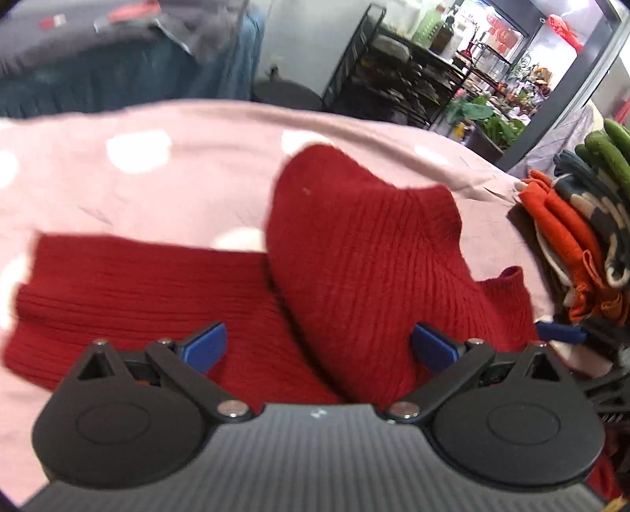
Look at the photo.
Query: From this vantage point, how far off is point (484,113) in inches? No need to be exact.
Result: 81 inches
Query: In terms of distance to the camera, which is greater: point (483,36) or point (257,297)?
Result: point (483,36)
Query: Estimate depth: point (132,134). Measure in inches. No need to be exact.
Result: 11 inches
Query: Depth reading at point (133,149) in inches? No need to be exact.
Result: 10 inches
Query: Is point (97,210) nearer the camera than point (572,240), or is it the reverse?
Result: point (97,210)
Query: Please determine how far apart point (483,36) and point (133,149) are. Measure in inches. No need to be exact.
Result: 194 inches
Query: Could you tell me how far apart point (97,210) and point (132,134) really are in inches? No need to be exact.
Result: 5 inches
